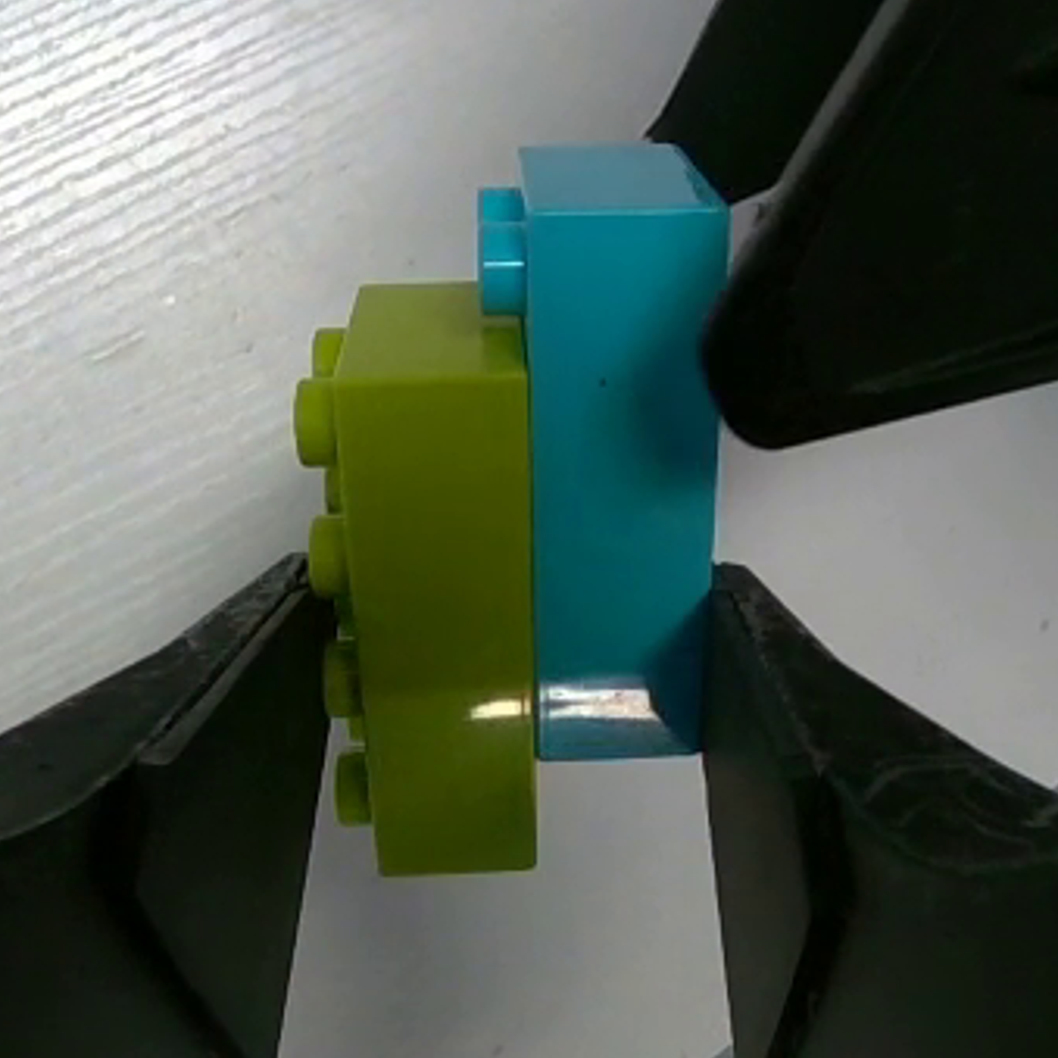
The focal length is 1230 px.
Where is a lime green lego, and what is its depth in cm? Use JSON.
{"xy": [413, 401], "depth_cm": 12.0}
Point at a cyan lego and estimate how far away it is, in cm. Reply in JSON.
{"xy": [607, 251], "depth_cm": 11.6}
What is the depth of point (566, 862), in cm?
27.4
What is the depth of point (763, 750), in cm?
9.4
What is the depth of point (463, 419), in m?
0.12
